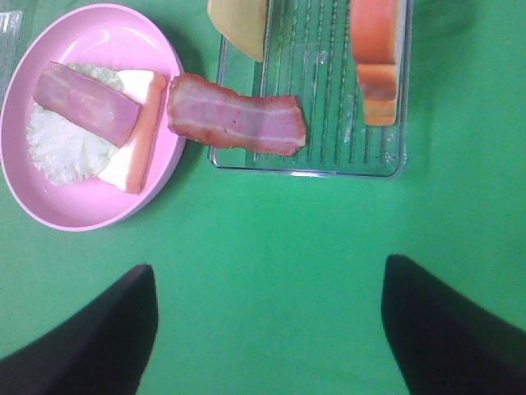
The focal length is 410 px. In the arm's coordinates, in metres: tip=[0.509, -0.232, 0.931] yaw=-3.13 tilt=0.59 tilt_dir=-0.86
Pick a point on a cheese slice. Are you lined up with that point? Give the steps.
Cheese slice: at (240, 20)
Spot straight below the gripper: (360, 245)
Gap right in the image ≈ -0.086 m
Gap up in the image ≈ 0.171 m
Image right, in the arm's axes = (cos(yaw), sin(yaw)) = (cos(-3.13), sin(-3.13)) = (-1.000, -0.012)
Image up, in the arm's axes = (-sin(yaw), cos(yaw)) = (0.012, -1.000)
Move = gap right · image right + gap up · image up = -0.086 · (-1.000, -0.012) + 0.171 · (0.012, -1.000) = (0.088, -0.170) m
New position = tip + move = (0.509, -0.232) + (0.088, -0.170) = (0.597, -0.402) m
Length of the move = √(0.088² + (-0.170)²) = 0.191 m
Lined up (within 0.02 m)? 0.191 ≥ 0.02, so no
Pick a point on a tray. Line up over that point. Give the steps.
Tray: at (307, 63)
Spot straight below the gripper: (360, 245)
Gap right in the image ≈ -0.042 m
Gap up in the image ≈ 0.144 m
Image right, in the arm's axes = (cos(yaw), sin(yaw)) = (cos(-3.13), sin(-3.13)) = (-1.000, -0.012)
Image up, in the arm's axes = (-sin(yaw), cos(yaw)) = (0.012, -1.000)
Move = gap right · image right + gap up · image up = -0.042 · (-1.000, -0.012) + 0.144 · (0.012, -1.000) = (0.044, -0.143) m
New position = tip + move = (0.509, -0.232) + (0.044, -0.143) = (0.553, -0.375) m
Length of the move = √(0.044² + (-0.143)²) = 0.150 m
Lined up to begin with (within 0.02 m)? 0.150 ≥ 0.02, so no
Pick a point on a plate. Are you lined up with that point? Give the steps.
Plate: at (112, 36)
Spot straight below the gripper: (360, 245)
Gap right in the image ≈ -0.236 m
Gap up in the image ≈ 0.192 m
Image right, in the arm's axes = (cos(yaw), sin(yaw)) = (cos(-3.13), sin(-3.13)) = (-1.000, -0.012)
Image up, in the arm's axes = (-sin(yaw), cos(yaw)) = (0.012, -1.000)
Move = gap right · image right + gap up · image up = -0.236 · (-1.000, -0.012) + 0.192 · (0.012, -1.000) = (0.238, -0.189) m
New position = tip + move = (0.509, -0.232) + (0.238, -0.189) = (0.747, -0.421) m
Length of the move = √(0.238² + (-0.189)²) = 0.304 m
Lined up (within 0.02 m)? 0.304 ≥ 0.02, so no
